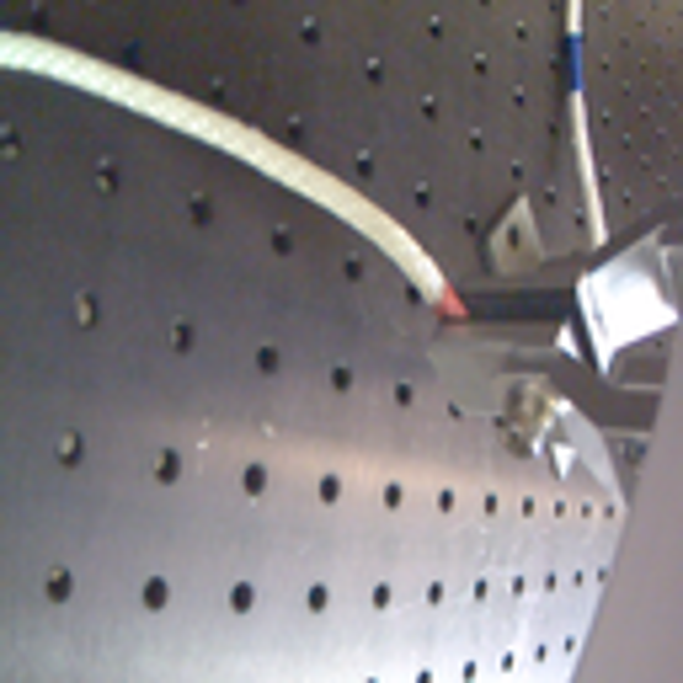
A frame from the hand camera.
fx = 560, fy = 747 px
Looking at this photo, what's the depth of point column 280, row 498? -> 14.9cm.
Which of point column 520, row 88 or point column 61, row 40 is the shorter distance from the camera? -> Point column 61, row 40.
Is point column 626, row 194 further away from the camera than point column 525, row 621? -> Yes.
Tell me how far into the scene point column 104, row 408 sits, measured from the camera. -> 12.3cm.
Estimate depth: point column 525, row 632. -> 21.3cm.
Distance from point column 520, row 88 to point column 626, row 194? -> 9.8cm.
